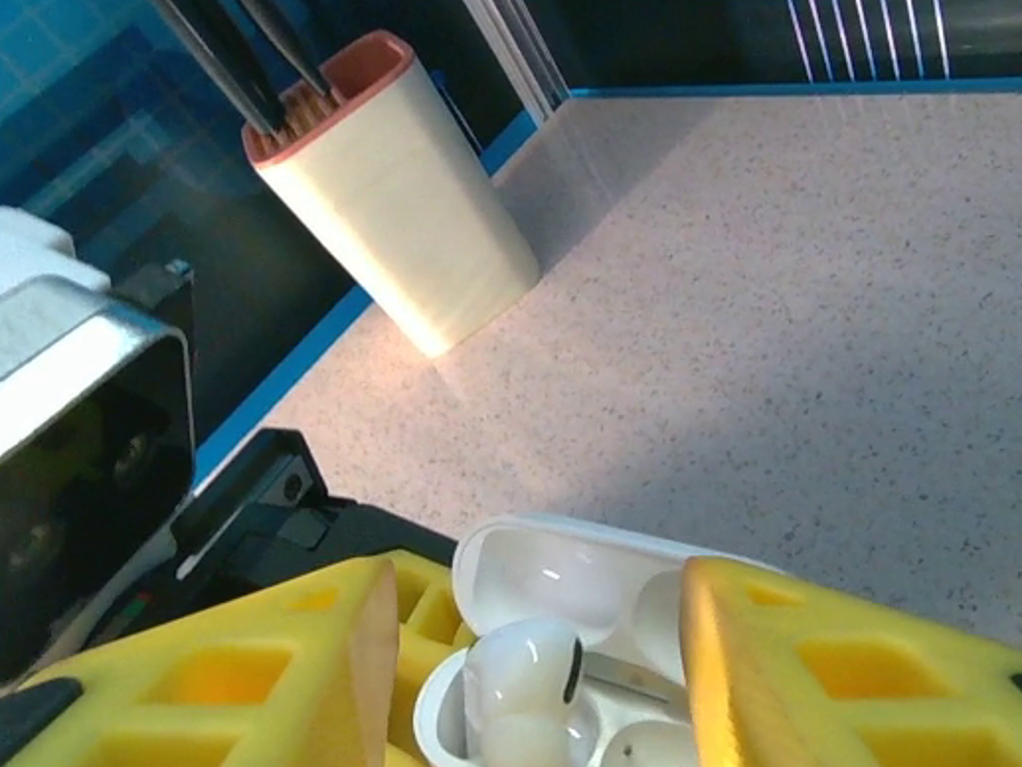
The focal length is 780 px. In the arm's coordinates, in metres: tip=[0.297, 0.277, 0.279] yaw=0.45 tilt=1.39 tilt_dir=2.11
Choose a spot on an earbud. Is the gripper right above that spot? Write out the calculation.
Earbud: pixel (520, 673)
Going straight down, the gripper lands at: (636, 704)
Gap right in the image ≈ -0.013 m
Gap up in the image ≈ 0.003 m
Image right, in the arm's axes = (cos(yaw), sin(yaw)) = (cos(0.45), sin(0.45)) = (0.900, 0.435)
Image up, in the arm's axes = (-sin(yaw), cos(yaw)) = (-0.435, 0.900)
Move = gap right * image right + gap up * image up = -0.013 * (0.900, 0.435) + 0.003 * (-0.435, 0.900) = (-0.013, -0.003) m
New position = tip + move = (0.297, 0.277) + (-0.013, -0.003) = (0.284, 0.274) m
Distance to move = sqrt((-0.013)^2 + (-0.003)^2) = 0.013 m
Lined up (within 0.02 m)? 0.013 < 0.02, so yes
